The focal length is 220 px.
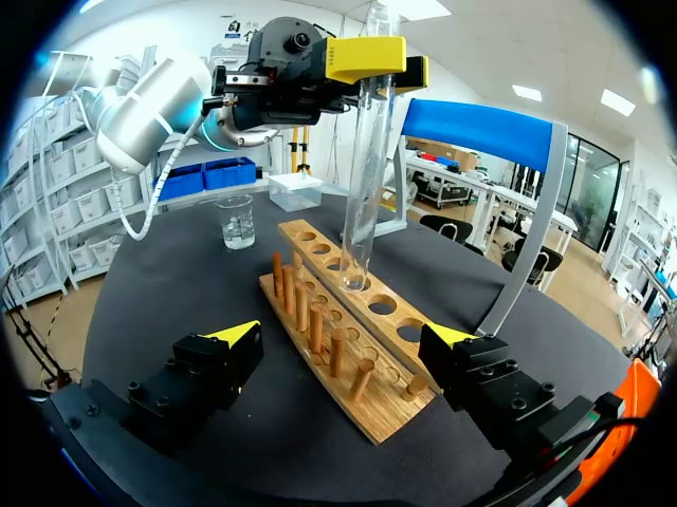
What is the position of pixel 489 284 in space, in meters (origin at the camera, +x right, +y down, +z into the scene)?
(0.250, 0.065, 0.319)

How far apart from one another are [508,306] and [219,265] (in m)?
0.407

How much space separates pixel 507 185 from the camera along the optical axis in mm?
4318

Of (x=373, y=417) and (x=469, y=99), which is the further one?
(x=469, y=99)

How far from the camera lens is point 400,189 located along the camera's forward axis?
43.7 centimetres

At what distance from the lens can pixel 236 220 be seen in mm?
337

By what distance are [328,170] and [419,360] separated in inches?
107.38

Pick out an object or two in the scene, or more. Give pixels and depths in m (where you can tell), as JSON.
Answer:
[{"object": "small glass beaker", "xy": [238, 222]}, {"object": "rack", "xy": [365, 396], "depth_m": 0.155}, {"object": "tube", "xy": [362, 170], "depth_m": 0.126}]

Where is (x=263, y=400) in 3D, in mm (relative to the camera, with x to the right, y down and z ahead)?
(-70, 136, 153)

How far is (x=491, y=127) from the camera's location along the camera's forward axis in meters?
0.200

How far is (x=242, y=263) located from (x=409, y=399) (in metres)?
0.300

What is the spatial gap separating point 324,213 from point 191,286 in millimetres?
340

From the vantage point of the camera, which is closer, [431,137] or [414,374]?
[414,374]

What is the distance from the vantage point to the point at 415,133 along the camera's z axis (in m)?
0.291

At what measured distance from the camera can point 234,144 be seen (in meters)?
0.216

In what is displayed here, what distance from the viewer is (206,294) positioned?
260mm

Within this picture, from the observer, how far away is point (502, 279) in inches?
13.06

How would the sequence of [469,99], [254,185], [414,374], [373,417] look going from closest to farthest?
[373,417] → [414,374] → [254,185] → [469,99]
